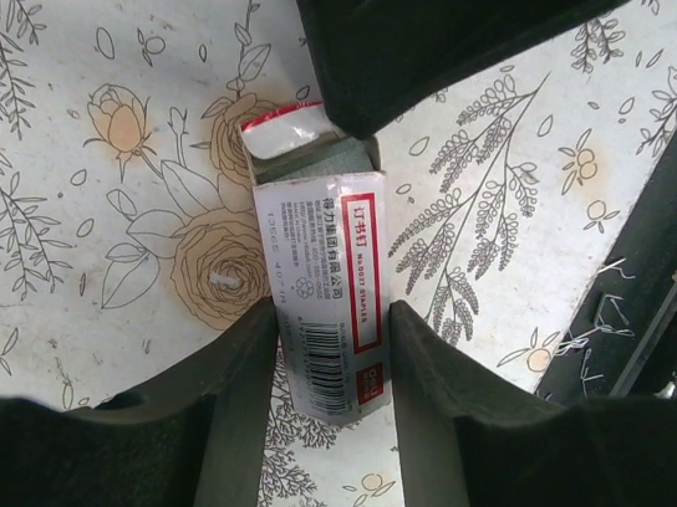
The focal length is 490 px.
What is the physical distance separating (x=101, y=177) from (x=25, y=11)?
4.8 centimetres

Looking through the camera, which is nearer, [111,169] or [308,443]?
[111,169]

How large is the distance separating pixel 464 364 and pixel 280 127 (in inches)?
2.95

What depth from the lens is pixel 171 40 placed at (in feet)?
0.44

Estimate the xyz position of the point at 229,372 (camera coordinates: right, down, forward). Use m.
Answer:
(-0.020, 0.022, 0.090)

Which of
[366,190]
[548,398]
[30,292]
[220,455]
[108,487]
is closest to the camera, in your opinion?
[108,487]

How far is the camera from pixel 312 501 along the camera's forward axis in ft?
0.58

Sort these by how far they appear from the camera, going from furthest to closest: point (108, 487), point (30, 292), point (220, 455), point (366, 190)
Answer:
point (30, 292) → point (366, 190) → point (220, 455) → point (108, 487)

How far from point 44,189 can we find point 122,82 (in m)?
0.04

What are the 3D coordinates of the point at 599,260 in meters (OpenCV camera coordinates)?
(0.082, 0.002, 0.149)

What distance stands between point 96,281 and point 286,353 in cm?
6.7

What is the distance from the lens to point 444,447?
0.07 m

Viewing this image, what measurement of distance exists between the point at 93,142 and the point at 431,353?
0.11 metres

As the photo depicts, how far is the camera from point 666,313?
171 mm

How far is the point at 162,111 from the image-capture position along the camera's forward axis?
5.47 inches

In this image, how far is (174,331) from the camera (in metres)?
0.16

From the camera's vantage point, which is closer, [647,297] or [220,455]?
[220,455]

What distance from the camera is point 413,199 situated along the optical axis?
5.71 inches

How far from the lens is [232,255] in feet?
0.49

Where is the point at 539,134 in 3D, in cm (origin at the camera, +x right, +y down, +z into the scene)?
(5.8, -3.5, 13.9)

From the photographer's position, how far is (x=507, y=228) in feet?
0.48

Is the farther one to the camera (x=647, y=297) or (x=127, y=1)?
(x=647, y=297)

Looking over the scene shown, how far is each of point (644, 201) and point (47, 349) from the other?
206mm
